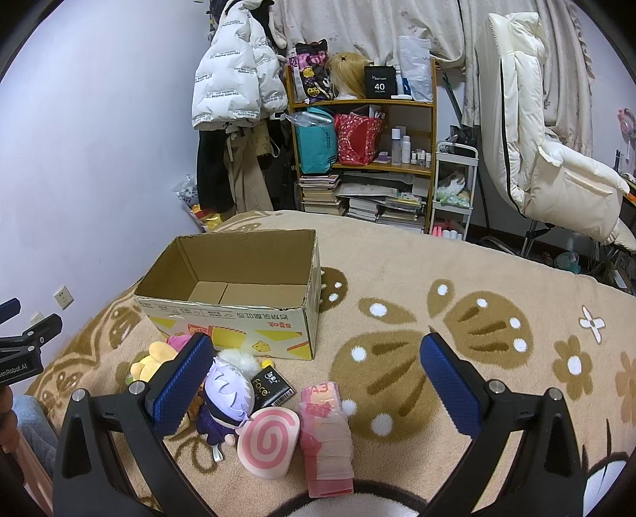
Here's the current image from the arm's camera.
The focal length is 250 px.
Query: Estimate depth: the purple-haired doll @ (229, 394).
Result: 0.201 m.
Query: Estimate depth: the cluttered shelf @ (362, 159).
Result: 1.081 m.
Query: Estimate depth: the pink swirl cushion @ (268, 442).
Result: 0.183 m.
